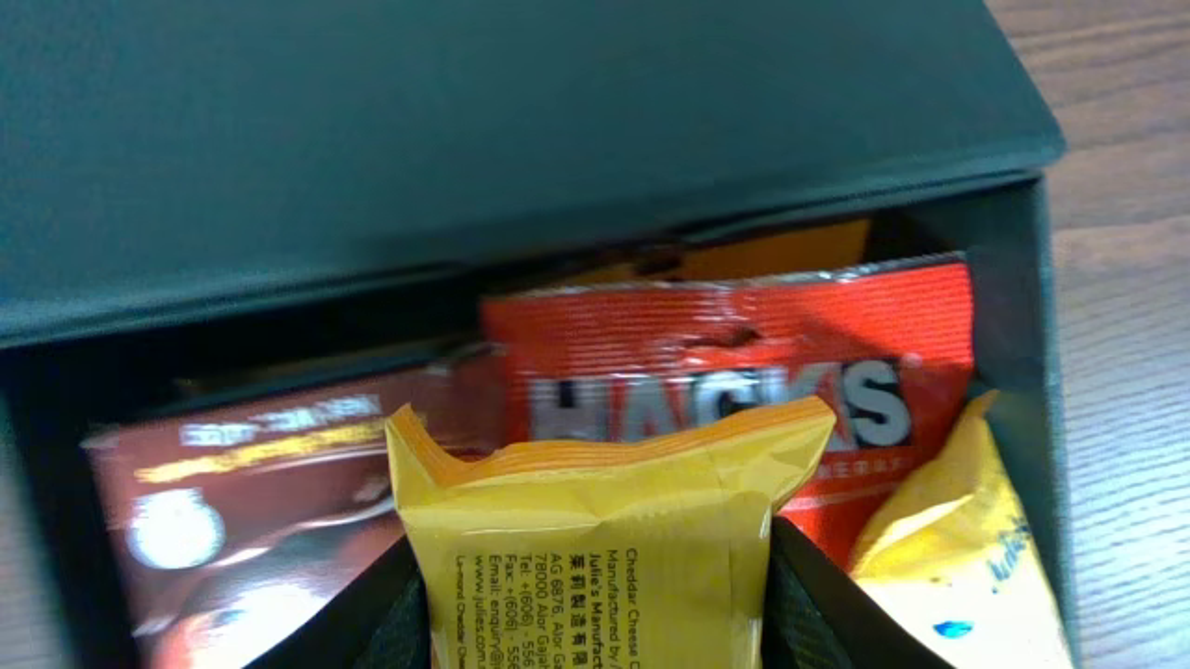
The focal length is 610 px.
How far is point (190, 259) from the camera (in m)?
0.094
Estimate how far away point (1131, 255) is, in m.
0.218
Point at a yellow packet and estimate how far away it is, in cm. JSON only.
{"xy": [588, 541], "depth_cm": 6.9}
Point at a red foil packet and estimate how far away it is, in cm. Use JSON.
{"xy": [638, 359], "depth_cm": 13.7}
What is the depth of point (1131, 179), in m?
0.215
